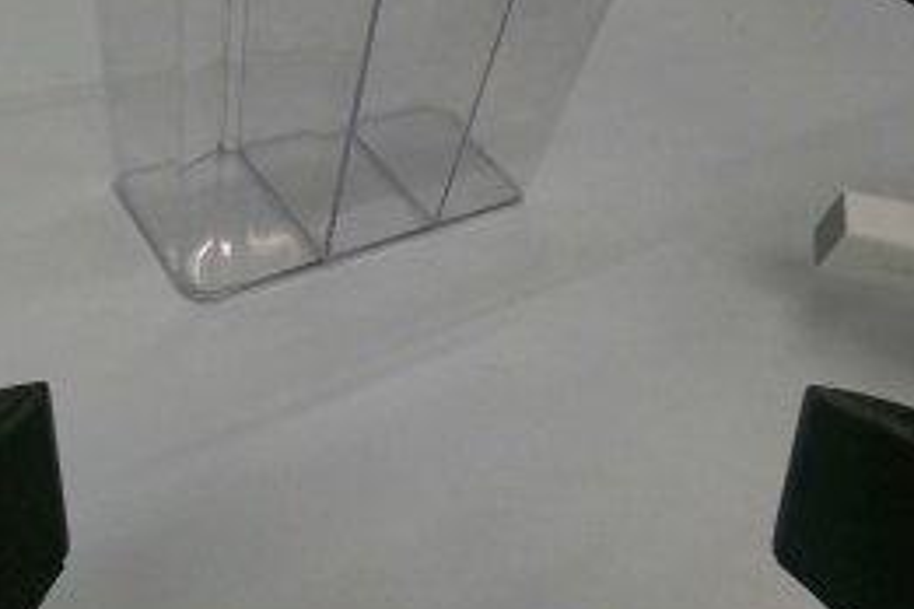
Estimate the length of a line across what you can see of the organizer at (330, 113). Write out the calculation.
True size ≈ 13.1 cm
Edge pixels: (113, 141), (548, 141)
Size in the image = 548 - 113 = 435 px
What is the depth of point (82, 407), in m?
0.183
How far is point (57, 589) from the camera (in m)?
0.156
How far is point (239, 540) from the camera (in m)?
0.170
